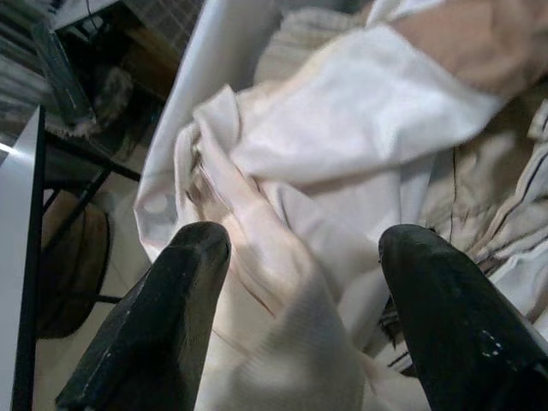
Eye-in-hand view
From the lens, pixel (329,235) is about 5.8 inches away.
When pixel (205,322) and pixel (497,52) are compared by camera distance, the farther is pixel (497,52).
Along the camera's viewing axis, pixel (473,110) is 5.7 inches out.
